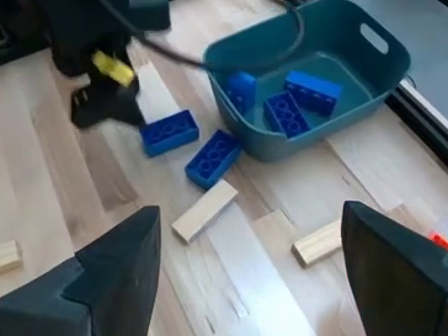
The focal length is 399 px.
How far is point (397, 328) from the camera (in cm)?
7.7
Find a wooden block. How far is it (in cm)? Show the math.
Position in the image: (204, 210)
Edge pixels: (178, 236), (232, 185)
Size in pixels = sqrt((232 - 178)**2 + (236 - 185)**2) = 74 px
Actual size ~ 7.9 cm
Distance from the camera = focal length * actual size / size in pixels = 399 * 7.9 / 74 = 42.6 cm
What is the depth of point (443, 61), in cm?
171.0
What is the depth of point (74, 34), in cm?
29.1
